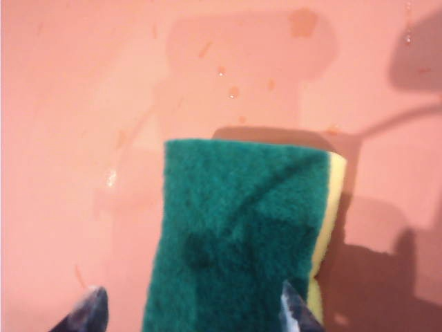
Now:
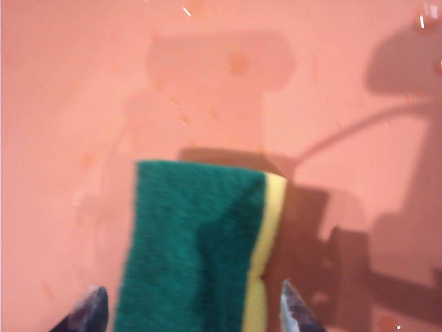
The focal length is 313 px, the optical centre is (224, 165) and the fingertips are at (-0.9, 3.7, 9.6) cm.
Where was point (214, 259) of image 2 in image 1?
[263, 255]
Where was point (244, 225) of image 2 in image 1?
[301, 217]
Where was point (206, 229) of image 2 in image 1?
[253, 219]
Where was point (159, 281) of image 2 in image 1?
[196, 279]
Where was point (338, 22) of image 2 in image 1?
out of view
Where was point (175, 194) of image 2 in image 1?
[214, 178]
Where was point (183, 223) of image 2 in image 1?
[225, 212]
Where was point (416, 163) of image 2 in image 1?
out of view
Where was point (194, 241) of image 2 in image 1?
[239, 234]
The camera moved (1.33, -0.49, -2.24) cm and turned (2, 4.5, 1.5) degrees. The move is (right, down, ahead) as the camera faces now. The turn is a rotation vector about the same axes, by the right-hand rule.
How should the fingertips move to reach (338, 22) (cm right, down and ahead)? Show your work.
In image 1: out of view, so can't triangulate
Depth by eye: about 15.2 cm
Right of the camera = (x - centre x) * depth / focal length = (338 - 224) * 15.2 / 313 = 5.5 cm
Down from the camera = (y - centre y) * depth / focal length = (22 - 165) * 15.2 / 313 = -6.9 cm
Offset = (right, down, depth) - fingertips = (5.5, -6.9, 15.2) - (-0.9, 3.7, 9.6) = (6.4, -10.6, 5.6) cm
Would the fingertips close on that exact spot? no
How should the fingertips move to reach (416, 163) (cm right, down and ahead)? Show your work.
In image 1: out of view, so can't triangulate
Depth by eye: about 12.8 cm
Right of the camera: about 7.7 cm
Down from the camera: about -0.1 cm
Offset = (right, down, depth) - fingertips = (7.7, -0.1, 12.8) - (-0.9, 3.7, 9.6) = (8.6, -3.8, 3.2) cm
Would the fingertips close on that exact spot? no
